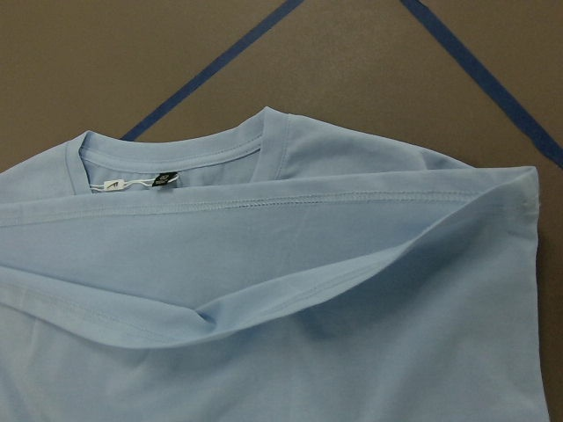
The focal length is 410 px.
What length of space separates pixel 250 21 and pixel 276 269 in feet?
0.62

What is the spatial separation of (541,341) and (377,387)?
3.62 inches

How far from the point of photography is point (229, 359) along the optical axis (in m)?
0.27

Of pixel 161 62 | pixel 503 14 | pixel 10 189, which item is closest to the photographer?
pixel 503 14

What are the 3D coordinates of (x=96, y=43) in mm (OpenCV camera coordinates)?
(-165, -147, 359)

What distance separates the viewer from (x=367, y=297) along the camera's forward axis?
24.9 centimetres

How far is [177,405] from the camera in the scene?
0.27 metres

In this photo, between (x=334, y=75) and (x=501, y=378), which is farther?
(x=334, y=75)

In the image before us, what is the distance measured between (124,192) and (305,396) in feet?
0.66

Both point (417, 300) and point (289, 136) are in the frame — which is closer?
point (417, 300)

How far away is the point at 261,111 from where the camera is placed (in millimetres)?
294

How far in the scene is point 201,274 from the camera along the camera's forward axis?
28.8 cm

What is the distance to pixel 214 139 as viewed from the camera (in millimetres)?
304

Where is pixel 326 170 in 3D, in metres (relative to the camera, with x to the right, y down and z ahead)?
(0.030, -0.027, 0.273)

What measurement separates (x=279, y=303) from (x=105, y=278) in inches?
5.59

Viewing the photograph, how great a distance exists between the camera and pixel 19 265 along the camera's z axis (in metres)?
0.34

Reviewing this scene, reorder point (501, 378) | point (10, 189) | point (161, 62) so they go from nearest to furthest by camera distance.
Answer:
point (501, 378) → point (161, 62) → point (10, 189)

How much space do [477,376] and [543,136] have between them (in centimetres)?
14.2

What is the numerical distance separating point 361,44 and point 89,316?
28.2 centimetres

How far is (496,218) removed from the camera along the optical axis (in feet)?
0.75

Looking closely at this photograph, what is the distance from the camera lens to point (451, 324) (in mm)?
233

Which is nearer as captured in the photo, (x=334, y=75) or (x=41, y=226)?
(x=334, y=75)

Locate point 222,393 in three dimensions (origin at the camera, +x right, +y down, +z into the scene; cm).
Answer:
(-4.0, 12.1, 26.7)
